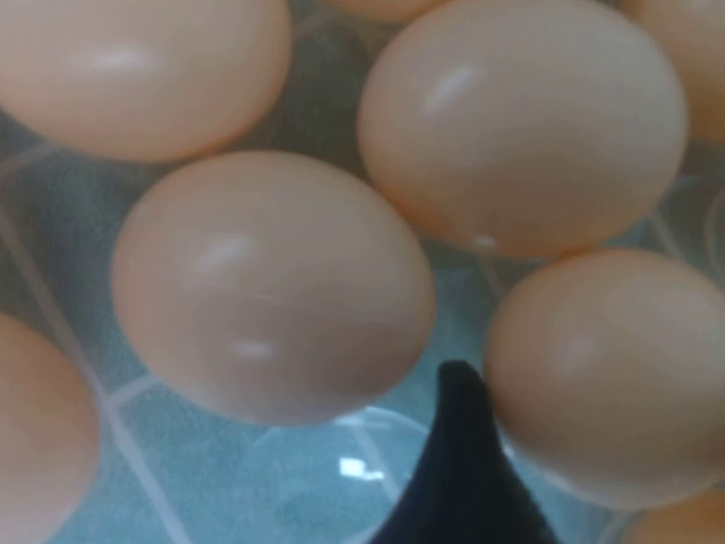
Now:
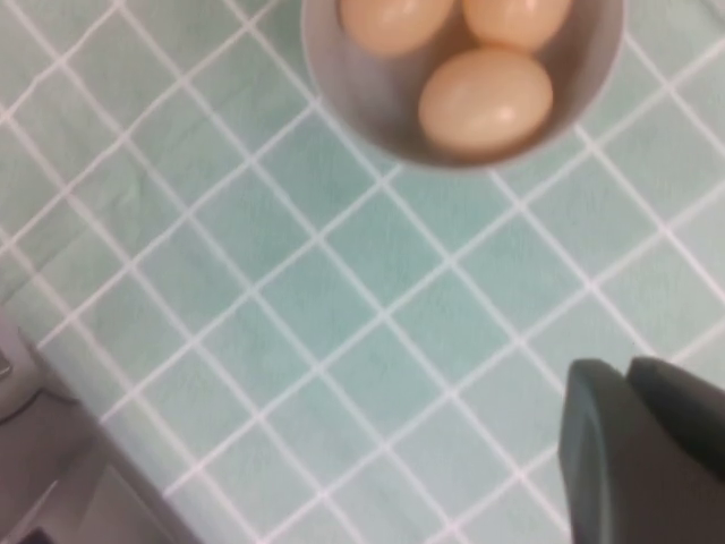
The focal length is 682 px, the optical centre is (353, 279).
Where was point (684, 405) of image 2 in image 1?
on the gripper
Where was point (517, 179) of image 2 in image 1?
out of view
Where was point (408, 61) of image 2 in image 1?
out of view
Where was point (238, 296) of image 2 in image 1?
out of view
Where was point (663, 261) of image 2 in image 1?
out of view
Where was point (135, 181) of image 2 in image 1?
out of view
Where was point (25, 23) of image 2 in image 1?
out of view
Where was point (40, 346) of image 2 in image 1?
out of view
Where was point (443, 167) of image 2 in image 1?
out of view
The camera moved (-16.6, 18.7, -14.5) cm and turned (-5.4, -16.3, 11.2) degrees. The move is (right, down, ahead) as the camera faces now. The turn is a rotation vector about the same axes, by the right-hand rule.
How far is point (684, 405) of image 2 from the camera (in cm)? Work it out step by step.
In image 1: it moves with the camera, so can't triangulate
Estimated depth ≈ 9.6 cm
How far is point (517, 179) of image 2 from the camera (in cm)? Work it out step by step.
In image 1: out of view, so can't triangulate
Estimated depth ≈ 30.5 cm
